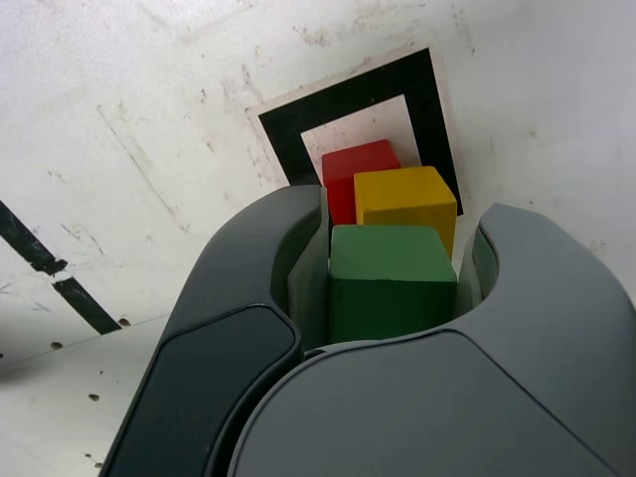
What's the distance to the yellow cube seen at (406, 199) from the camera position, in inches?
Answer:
6.6 inches
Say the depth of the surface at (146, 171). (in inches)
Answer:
9.2 inches
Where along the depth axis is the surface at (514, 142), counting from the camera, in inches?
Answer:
9.0 inches
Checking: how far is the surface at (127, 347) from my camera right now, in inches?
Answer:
12.4 inches
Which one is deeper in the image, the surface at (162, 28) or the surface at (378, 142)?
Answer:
the surface at (378, 142)
